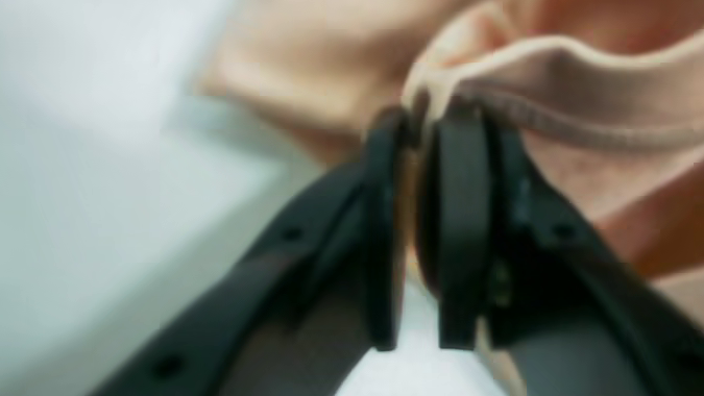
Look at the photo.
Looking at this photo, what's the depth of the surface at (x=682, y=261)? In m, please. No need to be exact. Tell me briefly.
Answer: The depth is 0.14 metres.
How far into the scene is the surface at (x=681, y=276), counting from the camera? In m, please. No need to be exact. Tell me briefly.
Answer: It's roughly 0.14 metres from the lens.
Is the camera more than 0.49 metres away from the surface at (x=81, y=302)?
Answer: No.
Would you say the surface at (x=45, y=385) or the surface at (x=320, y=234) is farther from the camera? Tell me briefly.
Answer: That's the surface at (x=45, y=385).
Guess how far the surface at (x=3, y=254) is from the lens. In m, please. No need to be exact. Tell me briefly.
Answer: It's roughly 0.22 metres from the lens.
